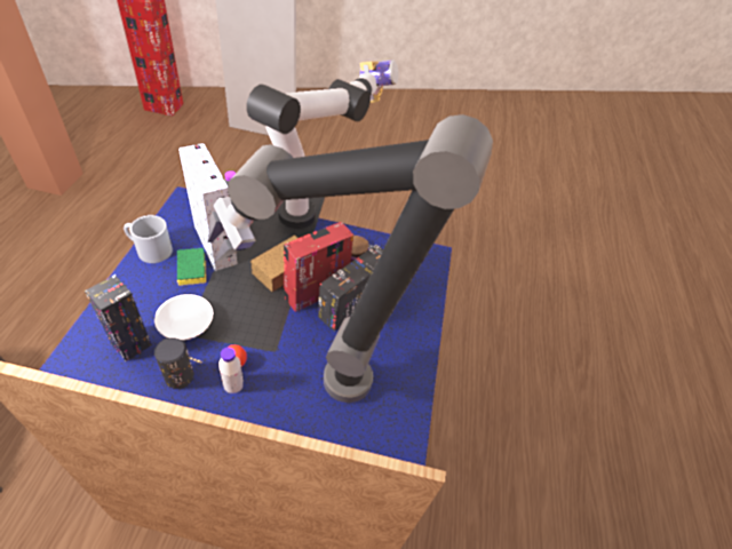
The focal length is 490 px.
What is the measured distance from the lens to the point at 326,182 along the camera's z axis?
761 millimetres

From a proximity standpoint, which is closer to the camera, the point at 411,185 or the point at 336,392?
the point at 411,185

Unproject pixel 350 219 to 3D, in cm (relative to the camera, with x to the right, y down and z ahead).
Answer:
(-8.9, -32.1, 285.6)

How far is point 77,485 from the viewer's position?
1769 mm

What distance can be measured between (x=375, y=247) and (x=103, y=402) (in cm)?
72.2

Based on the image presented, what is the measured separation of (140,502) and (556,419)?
1651mm

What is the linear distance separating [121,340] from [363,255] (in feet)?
1.994

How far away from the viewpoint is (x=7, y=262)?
2.384 metres

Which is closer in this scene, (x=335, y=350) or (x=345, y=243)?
(x=335, y=350)

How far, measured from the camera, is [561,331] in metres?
2.480

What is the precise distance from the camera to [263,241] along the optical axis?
58.38 inches

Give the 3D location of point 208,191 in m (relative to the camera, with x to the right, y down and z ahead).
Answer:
(-0.378, -0.199, 1.186)

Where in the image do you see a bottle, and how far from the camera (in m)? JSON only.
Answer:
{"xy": [231, 371], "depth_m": 1.082}

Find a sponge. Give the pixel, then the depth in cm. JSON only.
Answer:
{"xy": [191, 267], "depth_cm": 135.3}

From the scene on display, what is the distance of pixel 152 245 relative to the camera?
133.5 centimetres

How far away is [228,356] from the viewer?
3.477 feet

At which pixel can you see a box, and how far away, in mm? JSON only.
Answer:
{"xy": [205, 197], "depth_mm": 1193}

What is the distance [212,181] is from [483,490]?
1525mm

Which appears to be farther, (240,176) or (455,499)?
(455,499)

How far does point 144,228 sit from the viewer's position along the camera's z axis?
1.389 m
